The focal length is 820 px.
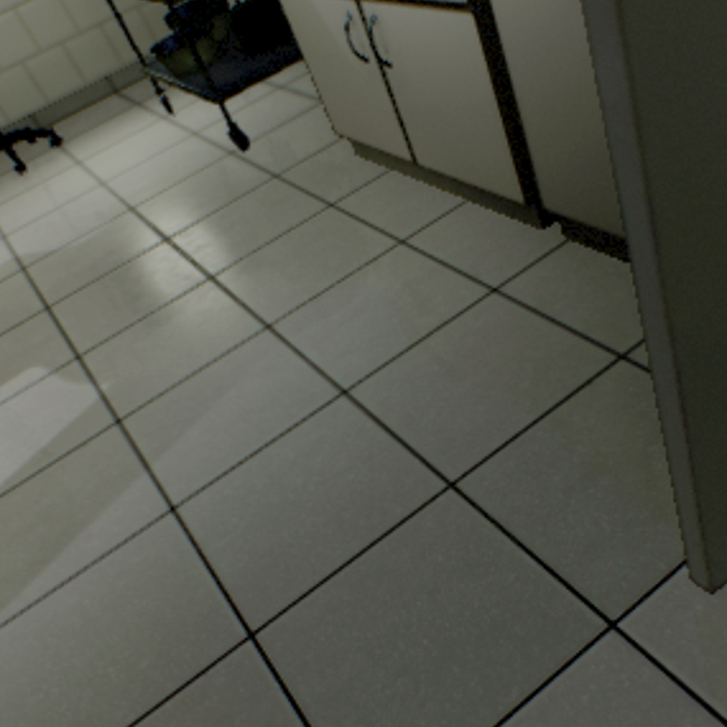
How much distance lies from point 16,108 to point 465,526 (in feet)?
15.2

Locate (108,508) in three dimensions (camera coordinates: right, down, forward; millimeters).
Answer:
(-618, 370, 2107)

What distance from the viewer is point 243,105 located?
4.34 metres

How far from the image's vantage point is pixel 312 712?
1.41 m

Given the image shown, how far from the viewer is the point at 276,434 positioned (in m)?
2.08

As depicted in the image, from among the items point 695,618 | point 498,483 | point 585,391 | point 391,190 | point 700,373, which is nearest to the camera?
point 700,373

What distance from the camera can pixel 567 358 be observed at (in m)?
1.89

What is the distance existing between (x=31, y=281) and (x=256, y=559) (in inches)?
84.8

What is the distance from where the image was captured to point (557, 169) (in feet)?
6.79

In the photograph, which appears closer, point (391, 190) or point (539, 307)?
point (539, 307)

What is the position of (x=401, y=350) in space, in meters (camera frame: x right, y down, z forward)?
(0.11, -0.03, 2.17)

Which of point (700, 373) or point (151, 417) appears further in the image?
point (151, 417)

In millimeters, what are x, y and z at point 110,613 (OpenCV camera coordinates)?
(-532, 546, 1808)

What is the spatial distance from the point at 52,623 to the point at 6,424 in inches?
37.6

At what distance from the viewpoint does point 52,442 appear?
246cm

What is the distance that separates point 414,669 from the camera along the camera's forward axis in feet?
4.57

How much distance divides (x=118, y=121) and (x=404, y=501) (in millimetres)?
3860

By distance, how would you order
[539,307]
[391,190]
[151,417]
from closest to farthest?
1. [539,307]
2. [151,417]
3. [391,190]

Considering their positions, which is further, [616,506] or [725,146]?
[616,506]

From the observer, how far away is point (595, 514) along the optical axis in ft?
4.92

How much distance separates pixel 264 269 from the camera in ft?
9.30

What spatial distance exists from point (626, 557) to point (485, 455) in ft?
1.40

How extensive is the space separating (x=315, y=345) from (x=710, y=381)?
1.43 m
